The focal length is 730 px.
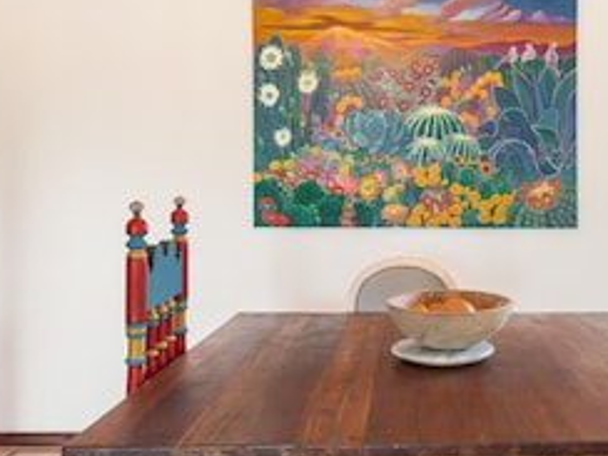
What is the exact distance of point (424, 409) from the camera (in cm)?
142

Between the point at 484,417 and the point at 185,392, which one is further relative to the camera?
the point at 185,392

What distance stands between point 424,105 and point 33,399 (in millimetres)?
2289

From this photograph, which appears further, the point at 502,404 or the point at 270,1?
the point at 270,1

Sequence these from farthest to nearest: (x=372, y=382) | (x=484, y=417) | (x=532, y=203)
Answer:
(x=532, y=203) > (x=372, y=382) > (x=484, y=417)

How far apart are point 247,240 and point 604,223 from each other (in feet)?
5.53

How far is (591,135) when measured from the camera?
3257 mm

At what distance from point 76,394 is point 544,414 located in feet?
9.31

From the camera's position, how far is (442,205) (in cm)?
338

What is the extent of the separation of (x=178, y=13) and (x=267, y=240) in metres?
1.14

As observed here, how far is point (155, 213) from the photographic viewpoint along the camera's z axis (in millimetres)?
3634

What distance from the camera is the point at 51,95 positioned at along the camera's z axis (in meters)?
3.66

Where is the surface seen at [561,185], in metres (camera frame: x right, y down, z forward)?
(1.22, -0.20, 3.28)

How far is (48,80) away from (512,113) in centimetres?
217

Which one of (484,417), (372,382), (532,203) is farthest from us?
(532,203)

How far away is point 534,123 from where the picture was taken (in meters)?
3.28

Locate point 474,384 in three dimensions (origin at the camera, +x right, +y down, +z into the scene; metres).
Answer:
(0.38, 0.34, 1.58)

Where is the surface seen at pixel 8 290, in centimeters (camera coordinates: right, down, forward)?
(-132, 28, 375)

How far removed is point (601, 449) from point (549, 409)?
200mm

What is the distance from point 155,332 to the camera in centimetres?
199

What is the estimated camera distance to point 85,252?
3.68 meters

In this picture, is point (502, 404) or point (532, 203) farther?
point (532, 203)

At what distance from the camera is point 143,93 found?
11.8ft
